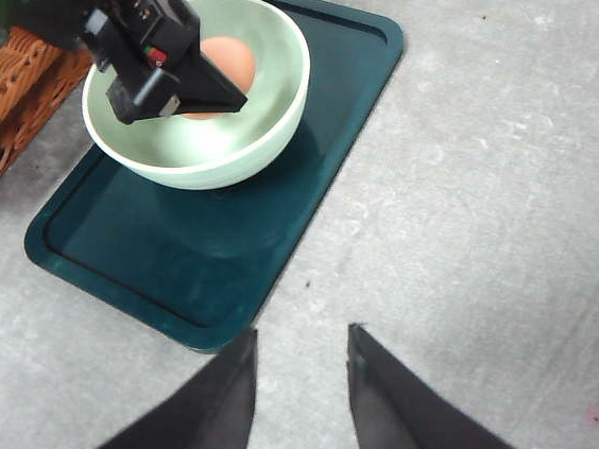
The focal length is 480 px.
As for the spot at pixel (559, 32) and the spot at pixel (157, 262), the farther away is the spot at pixel (559, 32).
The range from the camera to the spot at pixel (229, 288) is 28 cm.
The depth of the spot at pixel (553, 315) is 26 cm.
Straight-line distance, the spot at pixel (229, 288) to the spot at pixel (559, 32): 29 cm.
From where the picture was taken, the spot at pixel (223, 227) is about 30 cm away.
